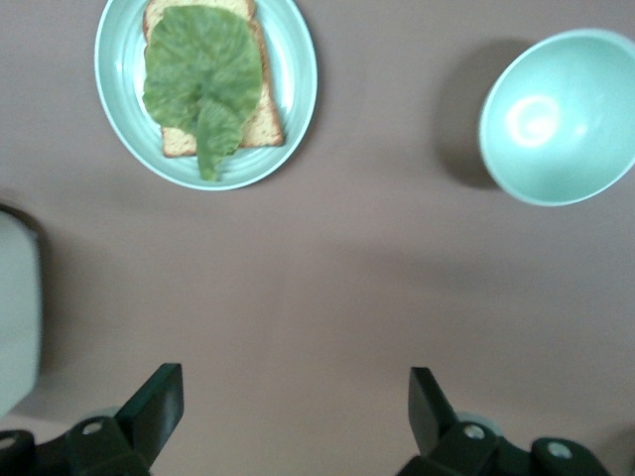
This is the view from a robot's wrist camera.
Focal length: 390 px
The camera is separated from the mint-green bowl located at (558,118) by 0.347 m.
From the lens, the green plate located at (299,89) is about 0.352 m away.
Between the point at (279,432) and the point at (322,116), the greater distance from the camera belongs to the point at (279,432).
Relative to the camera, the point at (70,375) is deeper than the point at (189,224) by 0.073 m.
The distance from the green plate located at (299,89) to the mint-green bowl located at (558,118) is 0.238 m.
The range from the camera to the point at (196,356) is 0.464 m.
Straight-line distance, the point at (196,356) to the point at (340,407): 0.188 m.
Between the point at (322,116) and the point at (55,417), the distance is 0.521 m.
